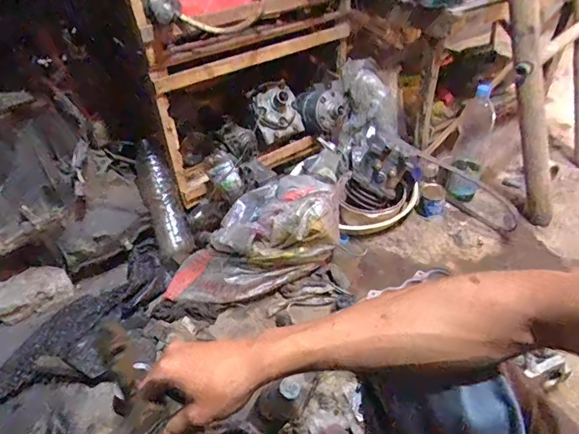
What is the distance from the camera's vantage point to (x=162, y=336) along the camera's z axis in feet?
3.005

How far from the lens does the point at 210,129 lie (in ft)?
3.922

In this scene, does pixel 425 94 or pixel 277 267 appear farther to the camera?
pixel 425 94

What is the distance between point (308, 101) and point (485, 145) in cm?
58.3

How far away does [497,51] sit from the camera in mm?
1514

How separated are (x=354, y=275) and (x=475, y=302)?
2.254 ft

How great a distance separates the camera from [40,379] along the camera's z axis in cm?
85.2

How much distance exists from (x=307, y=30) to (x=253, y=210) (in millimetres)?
530

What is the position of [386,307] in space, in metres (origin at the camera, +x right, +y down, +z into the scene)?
(0.081, 0.076, 0.356)

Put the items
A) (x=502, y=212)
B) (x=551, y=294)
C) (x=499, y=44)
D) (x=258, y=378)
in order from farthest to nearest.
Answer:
(x=499, y=44), (x=502, y=212), (x=258, y=378), (x=551, y=294)

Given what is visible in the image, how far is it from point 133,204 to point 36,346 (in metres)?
0.385

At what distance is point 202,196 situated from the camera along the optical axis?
3.932ft

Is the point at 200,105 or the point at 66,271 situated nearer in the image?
the point at 66,271

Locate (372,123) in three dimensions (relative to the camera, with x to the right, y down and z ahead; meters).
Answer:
(0.239, -0.269, 1.235)

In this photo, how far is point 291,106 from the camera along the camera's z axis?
1212mm

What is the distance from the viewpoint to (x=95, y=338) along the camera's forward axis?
0.909 meters

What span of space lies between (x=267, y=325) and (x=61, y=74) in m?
0.713

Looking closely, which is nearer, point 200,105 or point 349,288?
point 349,288

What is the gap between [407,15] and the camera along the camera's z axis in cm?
119.5

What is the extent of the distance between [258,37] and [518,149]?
2.973ft

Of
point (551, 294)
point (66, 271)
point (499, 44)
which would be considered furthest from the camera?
point (499, 44)

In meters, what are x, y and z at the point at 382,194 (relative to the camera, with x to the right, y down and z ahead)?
(0.235, -0.056, 1.083)

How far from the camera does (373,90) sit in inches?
47.23
